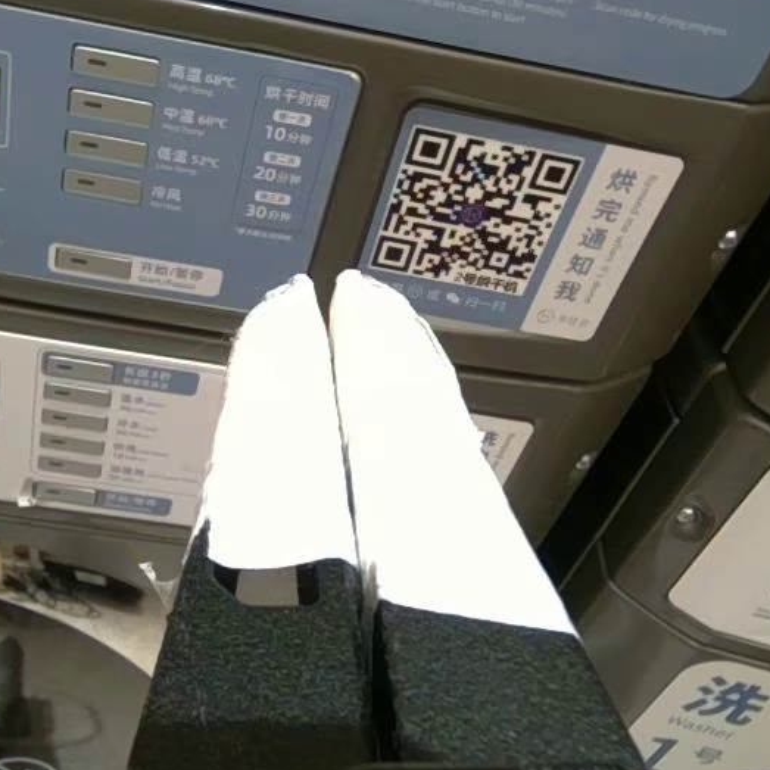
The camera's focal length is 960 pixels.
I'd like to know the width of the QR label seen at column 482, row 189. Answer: Approximately 0.063 m.
